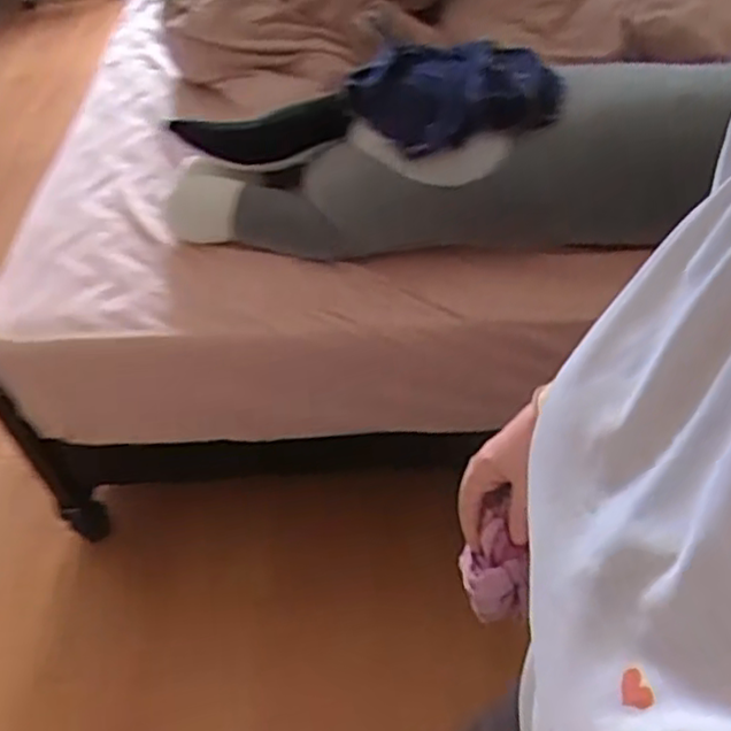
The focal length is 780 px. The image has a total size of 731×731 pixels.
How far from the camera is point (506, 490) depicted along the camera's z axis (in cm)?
64.1

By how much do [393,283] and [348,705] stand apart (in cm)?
70.4

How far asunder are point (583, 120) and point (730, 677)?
86.7cm

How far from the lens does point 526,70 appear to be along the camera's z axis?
41.08 inches

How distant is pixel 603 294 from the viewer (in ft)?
3.39

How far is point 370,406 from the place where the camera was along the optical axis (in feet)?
3.68

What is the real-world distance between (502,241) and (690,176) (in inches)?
9.57

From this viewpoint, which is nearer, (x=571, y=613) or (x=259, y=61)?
(x=571, y=613)

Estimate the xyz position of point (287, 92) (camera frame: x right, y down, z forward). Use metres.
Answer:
(-0.139, -0.490, 1.397)

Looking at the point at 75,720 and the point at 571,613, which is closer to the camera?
the point at 571,613

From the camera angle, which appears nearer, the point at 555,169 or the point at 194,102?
the point at 555,169

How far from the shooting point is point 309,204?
1029mm

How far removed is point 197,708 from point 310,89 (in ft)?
3.53

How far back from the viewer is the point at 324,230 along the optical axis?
3.381ft

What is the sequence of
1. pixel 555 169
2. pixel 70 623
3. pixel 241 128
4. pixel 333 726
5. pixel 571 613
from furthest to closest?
pixel 70 623, pixel 333 726, pixel 241 128, pixel 555 169, pixel 571 613

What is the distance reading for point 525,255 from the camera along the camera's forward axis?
101.7 centimetres

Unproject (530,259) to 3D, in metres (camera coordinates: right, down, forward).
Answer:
(0.216, -0.139, 1.017)

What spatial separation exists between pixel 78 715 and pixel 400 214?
0.96m

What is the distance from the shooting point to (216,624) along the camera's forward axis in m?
1.35

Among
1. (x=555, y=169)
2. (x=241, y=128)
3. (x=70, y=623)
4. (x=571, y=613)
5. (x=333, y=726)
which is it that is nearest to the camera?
(x=571, y=613)

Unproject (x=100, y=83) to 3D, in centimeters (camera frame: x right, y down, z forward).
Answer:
(-50.5, -53.8, 148.3)

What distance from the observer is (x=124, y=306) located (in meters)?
1.08

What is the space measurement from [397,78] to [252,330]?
0.39 meters
